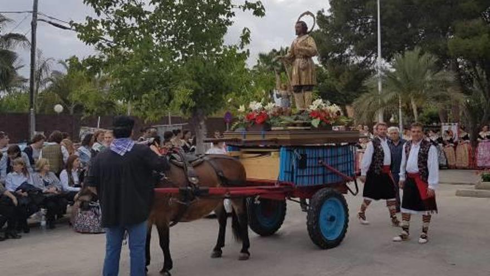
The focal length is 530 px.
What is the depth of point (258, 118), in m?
7.766
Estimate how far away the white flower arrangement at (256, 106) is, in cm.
800.8
